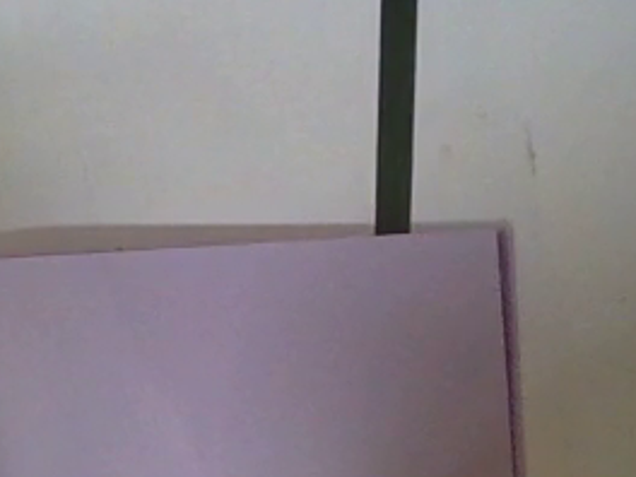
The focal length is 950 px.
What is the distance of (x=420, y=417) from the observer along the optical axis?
8.3 centimetres

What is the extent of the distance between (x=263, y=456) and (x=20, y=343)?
0.162ft

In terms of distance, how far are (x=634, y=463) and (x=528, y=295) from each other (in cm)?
1.5

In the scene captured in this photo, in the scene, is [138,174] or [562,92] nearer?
[562,92]

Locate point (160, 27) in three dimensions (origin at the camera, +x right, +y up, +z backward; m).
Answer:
(-0.017, 0.022, -0.104)

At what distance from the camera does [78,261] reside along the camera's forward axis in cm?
11.9

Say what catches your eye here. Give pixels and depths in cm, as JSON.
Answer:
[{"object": "folded sheet", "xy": [244, 468], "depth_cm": 10.0}]

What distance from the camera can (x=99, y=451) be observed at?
11.9cm

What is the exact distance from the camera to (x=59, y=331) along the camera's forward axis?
0.123 metres

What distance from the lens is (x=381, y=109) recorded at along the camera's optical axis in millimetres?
84

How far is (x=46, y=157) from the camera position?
123mm

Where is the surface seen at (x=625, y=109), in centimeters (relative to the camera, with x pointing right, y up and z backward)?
(2.2, 0.9, -6.9)

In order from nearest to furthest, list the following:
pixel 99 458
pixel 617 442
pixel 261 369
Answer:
pixel 617 442 → pixel 261 369 → pixel 99 458

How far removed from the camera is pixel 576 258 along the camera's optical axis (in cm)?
7.2

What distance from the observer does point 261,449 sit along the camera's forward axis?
3.86 inches

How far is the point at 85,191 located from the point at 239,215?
2.8 cm

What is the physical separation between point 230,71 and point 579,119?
0.127ft

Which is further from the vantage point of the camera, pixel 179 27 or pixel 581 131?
pixel 179 27
